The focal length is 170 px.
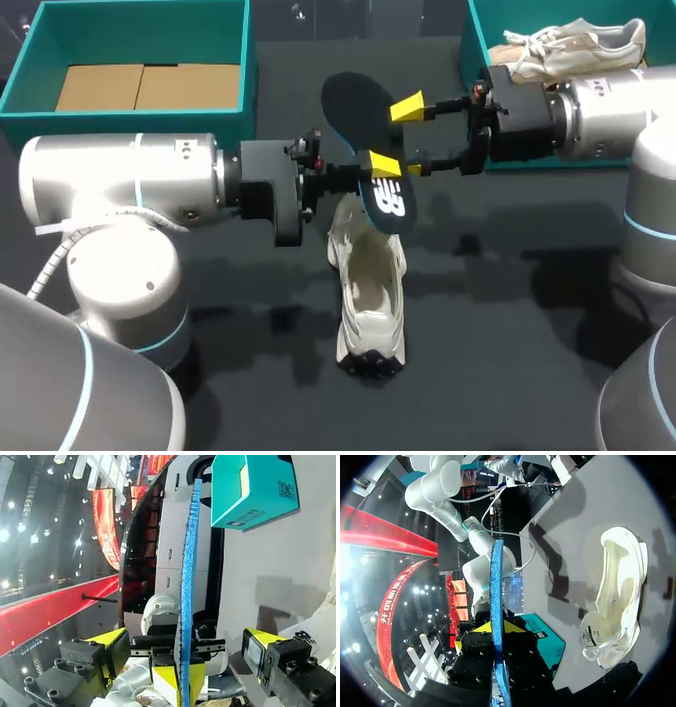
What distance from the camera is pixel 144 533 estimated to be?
2620mm

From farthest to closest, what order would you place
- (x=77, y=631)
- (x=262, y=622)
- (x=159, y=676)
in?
1. (x=77, y=631)
2. (x=262, y=622)
3. (x=159, y=676)

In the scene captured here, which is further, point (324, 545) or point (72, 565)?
point (72, 565)

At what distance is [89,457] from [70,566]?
4156mm

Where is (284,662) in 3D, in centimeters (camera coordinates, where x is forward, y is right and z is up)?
(6.0, 5.2, -3.9)

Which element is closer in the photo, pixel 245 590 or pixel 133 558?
pixel 245 590

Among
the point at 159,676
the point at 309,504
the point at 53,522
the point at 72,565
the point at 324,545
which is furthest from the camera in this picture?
the point at 72,565

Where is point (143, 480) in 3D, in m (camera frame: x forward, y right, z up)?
(5.499, -0.978, 3.663)

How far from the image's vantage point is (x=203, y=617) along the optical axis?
2676 mm

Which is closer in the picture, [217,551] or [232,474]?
[232,474]

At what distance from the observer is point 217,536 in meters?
2.52

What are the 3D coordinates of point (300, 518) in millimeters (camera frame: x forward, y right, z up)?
(288, 299, 140)

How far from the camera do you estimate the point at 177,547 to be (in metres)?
2.56

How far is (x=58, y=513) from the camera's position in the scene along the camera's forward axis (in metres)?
4.43

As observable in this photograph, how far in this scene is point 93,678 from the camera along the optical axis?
68 mm

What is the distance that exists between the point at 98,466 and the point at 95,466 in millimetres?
155

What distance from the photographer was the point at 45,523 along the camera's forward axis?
4.03 m

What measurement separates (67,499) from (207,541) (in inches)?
195.82

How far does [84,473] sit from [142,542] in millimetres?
4810

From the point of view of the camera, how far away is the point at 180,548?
8.393 ft

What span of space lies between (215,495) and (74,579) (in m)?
6.16

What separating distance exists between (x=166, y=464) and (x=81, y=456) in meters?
4.50

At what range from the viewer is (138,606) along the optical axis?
2.81 m
